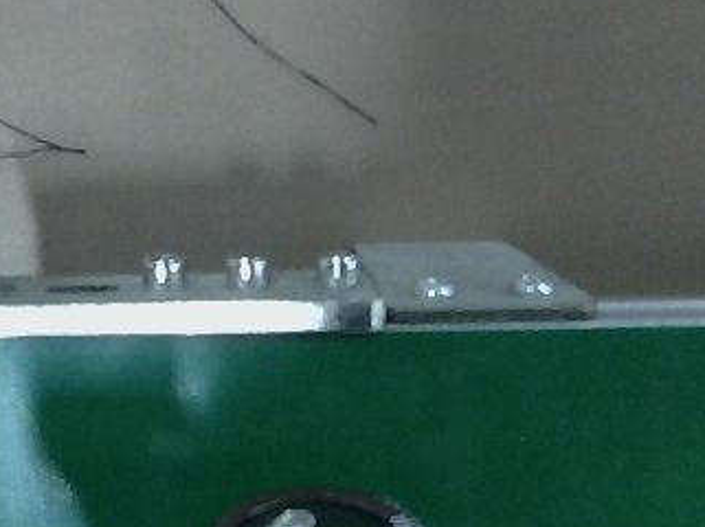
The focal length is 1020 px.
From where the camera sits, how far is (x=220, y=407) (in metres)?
0.162

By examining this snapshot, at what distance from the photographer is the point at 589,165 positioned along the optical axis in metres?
0.231

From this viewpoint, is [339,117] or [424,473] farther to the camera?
[339,117]

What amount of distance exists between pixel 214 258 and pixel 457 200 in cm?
5.6

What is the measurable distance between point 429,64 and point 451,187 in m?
0.027

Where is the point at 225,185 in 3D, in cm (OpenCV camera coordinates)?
(-2.8, -1.7, 22.5)

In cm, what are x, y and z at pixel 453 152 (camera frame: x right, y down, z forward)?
(2.2, -2.4, 22.8)

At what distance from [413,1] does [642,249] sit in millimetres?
74

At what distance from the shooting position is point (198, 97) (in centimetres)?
22.2

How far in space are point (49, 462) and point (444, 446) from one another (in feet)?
0.211

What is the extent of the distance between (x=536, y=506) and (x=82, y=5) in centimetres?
13.9

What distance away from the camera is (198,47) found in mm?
221

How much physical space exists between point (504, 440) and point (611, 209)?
82 millimetres

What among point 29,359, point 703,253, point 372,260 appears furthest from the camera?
point 703,253

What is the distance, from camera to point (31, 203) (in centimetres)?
22.3

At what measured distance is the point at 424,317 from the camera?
0.163m

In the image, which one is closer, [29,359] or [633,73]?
[29,359]

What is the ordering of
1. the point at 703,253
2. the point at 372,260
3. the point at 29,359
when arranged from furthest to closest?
the point at 703,253 → the point at 372,260 → the point at 29,359

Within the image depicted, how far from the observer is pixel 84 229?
8.83 inches

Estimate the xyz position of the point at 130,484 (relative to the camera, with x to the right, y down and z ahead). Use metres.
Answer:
(-0.036, 0.036, 0.163)

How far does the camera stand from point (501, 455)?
0.553 feet

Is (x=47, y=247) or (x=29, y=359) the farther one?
(x=47, y=247)

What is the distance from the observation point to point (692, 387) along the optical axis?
0.169 m
